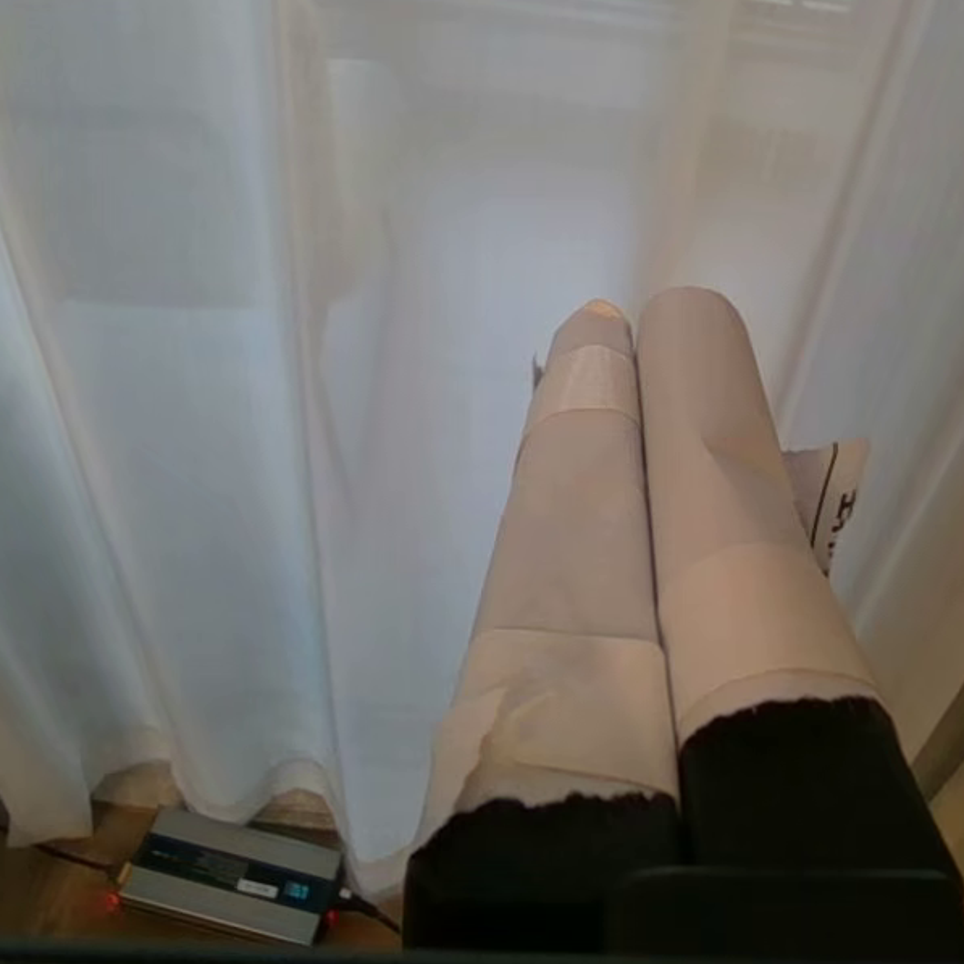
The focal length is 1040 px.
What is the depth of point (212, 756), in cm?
108.8
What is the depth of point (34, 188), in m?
0.603
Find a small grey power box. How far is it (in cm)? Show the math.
Position in the image: (230, 874)
Opposite edges: (134, 854), (335, 904)
Apparent span = √((335 - 134)² + (904 - 854)²) = 207 px
Real span ≈ 22.4 cm
Distance = focal length · real span / apparent span = 1040 · 22.4 / 207 = 112.5 cm
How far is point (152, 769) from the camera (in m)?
1.162
